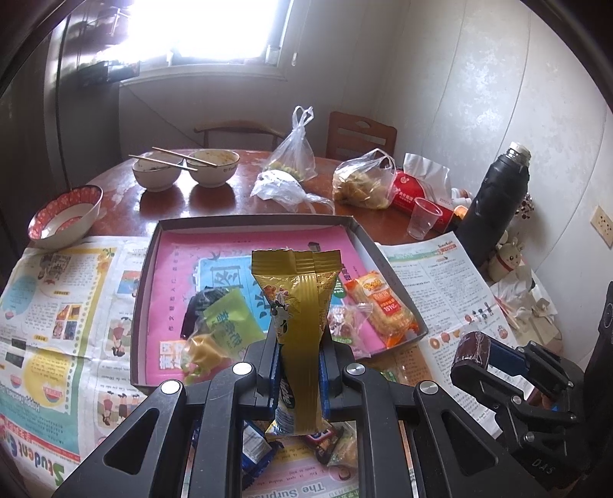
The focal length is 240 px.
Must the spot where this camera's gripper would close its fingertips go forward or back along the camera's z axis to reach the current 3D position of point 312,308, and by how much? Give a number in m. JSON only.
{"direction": "back", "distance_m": 0.035}

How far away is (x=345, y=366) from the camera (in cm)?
8.2

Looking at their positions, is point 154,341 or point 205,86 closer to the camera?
point 154,341

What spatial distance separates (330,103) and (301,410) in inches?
57.45

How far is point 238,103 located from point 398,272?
3.910 ft

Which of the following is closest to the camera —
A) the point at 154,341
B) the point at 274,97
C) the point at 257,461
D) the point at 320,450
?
the point at 257,461

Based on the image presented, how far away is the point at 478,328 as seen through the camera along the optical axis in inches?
12.10

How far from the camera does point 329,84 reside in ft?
3.481

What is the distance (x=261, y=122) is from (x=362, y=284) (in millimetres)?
1205

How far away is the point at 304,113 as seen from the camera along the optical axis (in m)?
0.425

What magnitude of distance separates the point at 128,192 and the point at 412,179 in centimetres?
66.0

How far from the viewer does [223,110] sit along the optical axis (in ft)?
3.359

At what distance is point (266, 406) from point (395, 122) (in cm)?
147.3

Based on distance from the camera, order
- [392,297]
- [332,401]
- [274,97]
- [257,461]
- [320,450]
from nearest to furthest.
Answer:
[332,401] → [257,461] → [320,450] → [392,297] → [274,97]

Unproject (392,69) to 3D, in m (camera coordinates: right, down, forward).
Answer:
(0.558, -1.192, 1.017)

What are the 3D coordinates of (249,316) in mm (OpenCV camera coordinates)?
(-50, 51, 218)

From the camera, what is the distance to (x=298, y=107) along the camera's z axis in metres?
0.444

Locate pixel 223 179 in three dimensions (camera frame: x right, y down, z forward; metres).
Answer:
(-0.161, -0.169, 0.443)

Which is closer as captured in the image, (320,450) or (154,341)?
(320,450)

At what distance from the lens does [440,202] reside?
0.490 metres

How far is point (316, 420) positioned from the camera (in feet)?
0.330

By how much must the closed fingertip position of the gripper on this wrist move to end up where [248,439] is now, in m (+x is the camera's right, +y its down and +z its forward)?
(-0.042, 0.103, 0.013)

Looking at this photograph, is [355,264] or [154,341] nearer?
[154,341]

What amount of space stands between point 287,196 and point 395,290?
250mm

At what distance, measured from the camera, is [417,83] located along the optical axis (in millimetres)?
889

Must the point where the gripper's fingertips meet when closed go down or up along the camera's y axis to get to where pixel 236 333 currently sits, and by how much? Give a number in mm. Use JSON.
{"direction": "down", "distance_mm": 30}

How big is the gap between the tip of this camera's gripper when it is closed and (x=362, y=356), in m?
0.105
